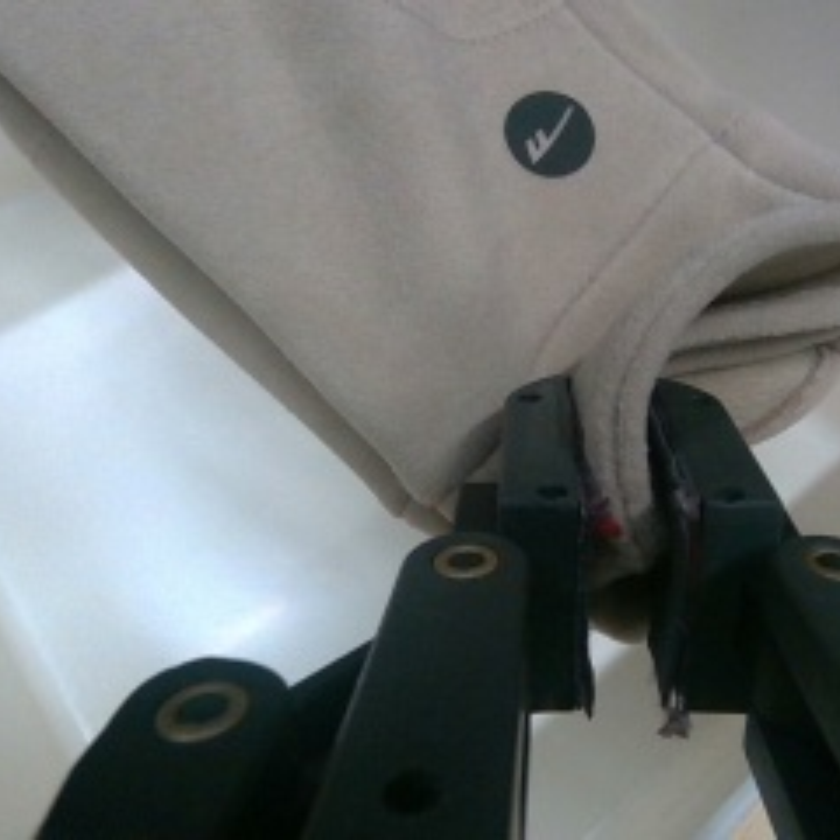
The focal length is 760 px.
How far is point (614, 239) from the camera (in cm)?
14.9
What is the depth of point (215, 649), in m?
0.187
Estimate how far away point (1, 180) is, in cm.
25.0
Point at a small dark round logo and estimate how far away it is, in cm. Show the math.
Pixel: (547, 124)
Edge pixels: (505, 134), (593, 134)
Size in pixels = 593 − 505 = 88 px
Actual size ≈ 1.8 cm
Distance = focal length × actual size ÷ size in pixels = 760 × 1.8 ÷ 88 = 15.5 cm
